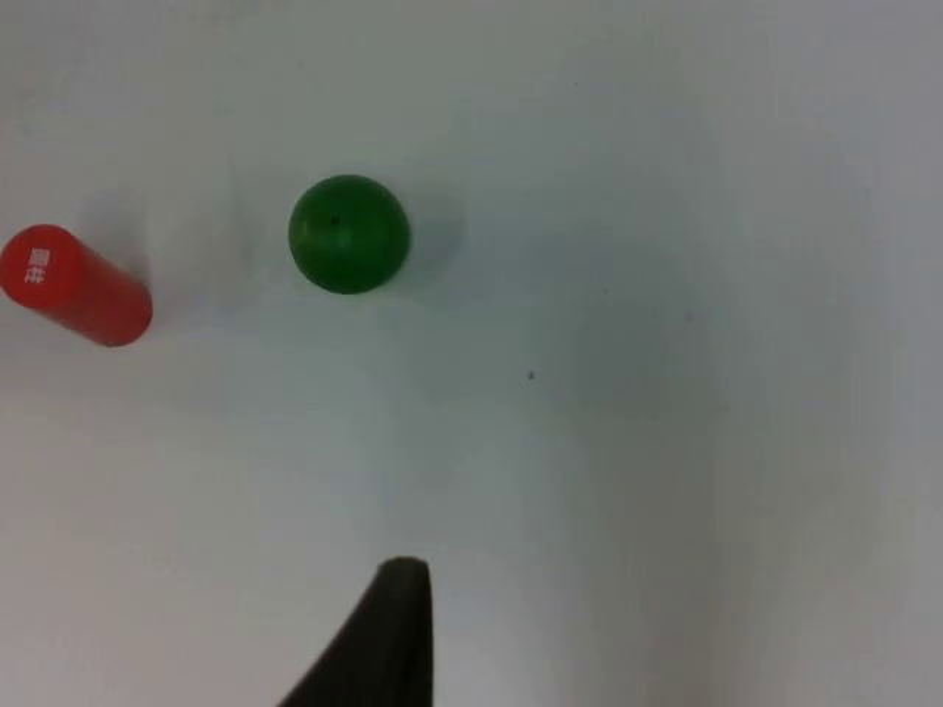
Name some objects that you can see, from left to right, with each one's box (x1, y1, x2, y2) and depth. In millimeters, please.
- red cylinder: [0, 225, 152, 346]; 293 mm
- green ball: [289, 175, 410, 295]; 312 mm

